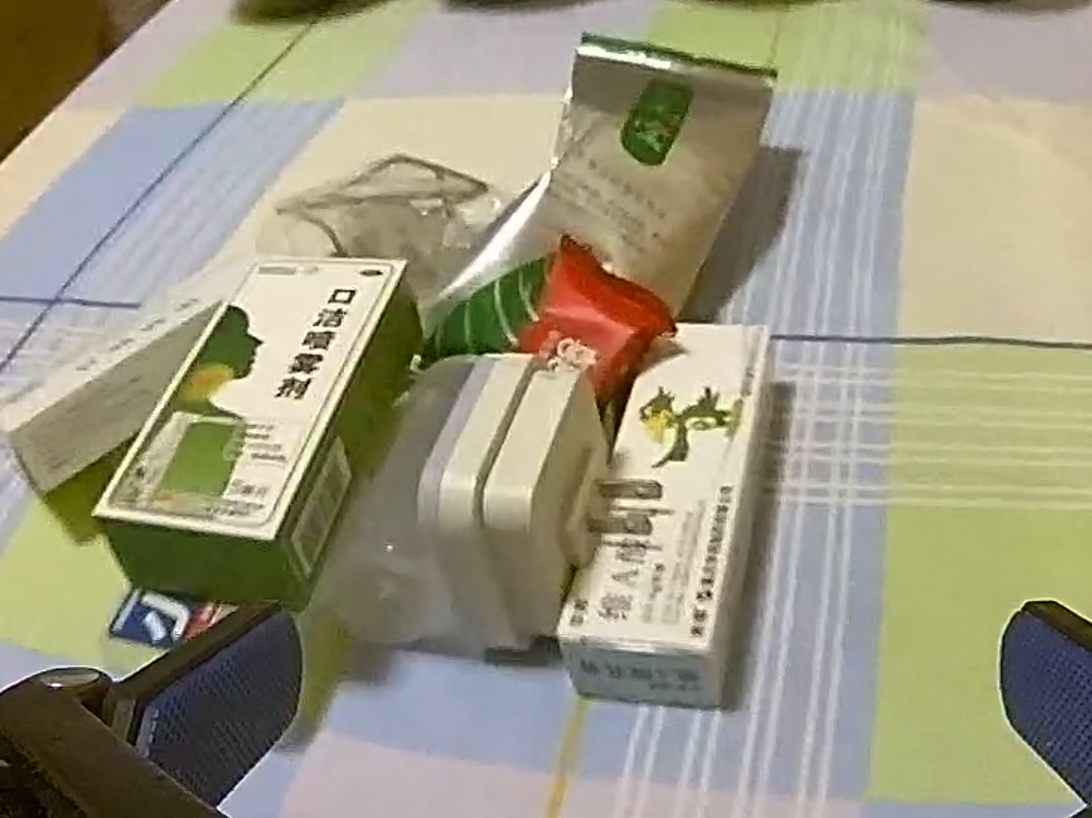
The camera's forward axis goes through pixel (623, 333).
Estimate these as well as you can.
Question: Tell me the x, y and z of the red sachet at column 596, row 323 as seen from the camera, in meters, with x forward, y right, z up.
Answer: (0.342, -0.012, 0.007)

